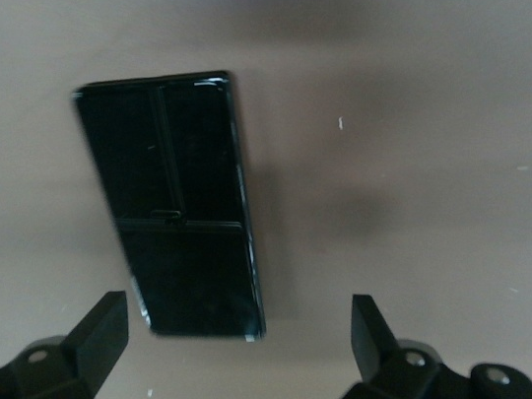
What left/right and up/down correction puts the phone dead ahead of the jaws? (Unit: inches) Left: 1.5 inches, up: 1.3 inches
How far should I advance the hand so its fingertips are level with the phone? (Unit: inches) 1.3 inches
